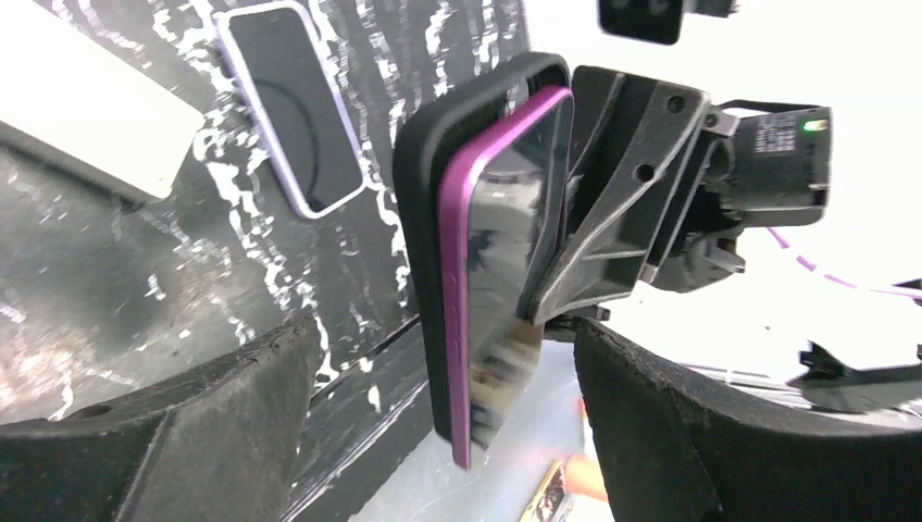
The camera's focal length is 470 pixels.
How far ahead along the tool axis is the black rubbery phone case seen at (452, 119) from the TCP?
0.7 inches
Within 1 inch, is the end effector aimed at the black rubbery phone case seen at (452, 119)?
no
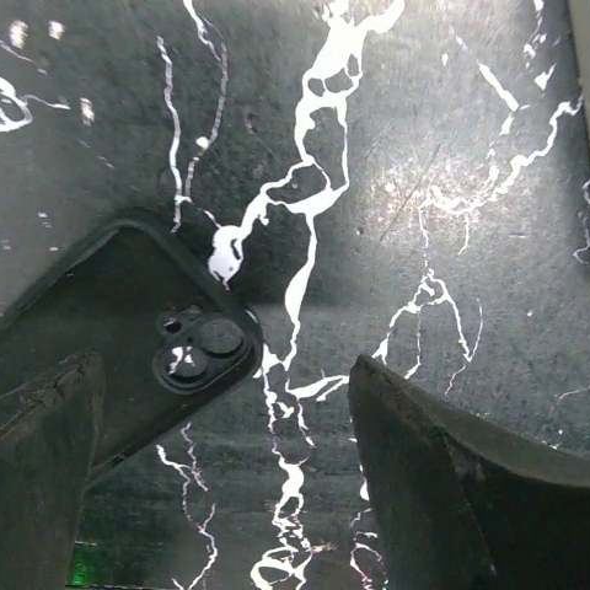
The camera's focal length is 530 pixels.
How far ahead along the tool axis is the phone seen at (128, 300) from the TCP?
1.6 inches
